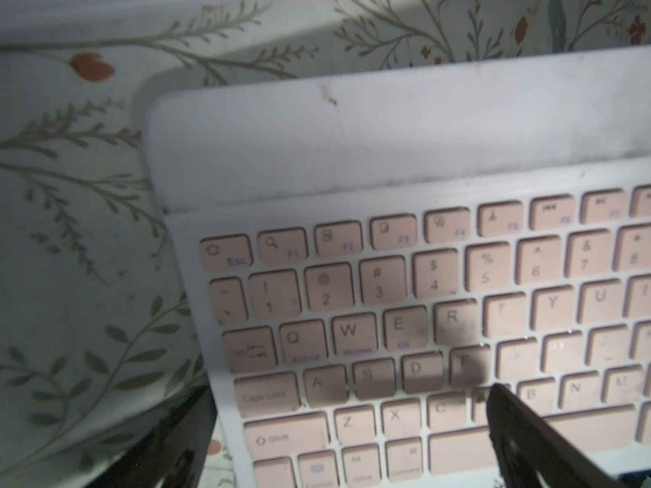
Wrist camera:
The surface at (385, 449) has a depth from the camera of 0.10 metres.
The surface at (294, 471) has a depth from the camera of 0.10 metres.
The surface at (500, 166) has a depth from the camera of 0.08 metres.
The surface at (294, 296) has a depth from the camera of 0.09 metres.
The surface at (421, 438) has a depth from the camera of 0.10 metres.
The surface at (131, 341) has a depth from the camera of 0.09 metres.
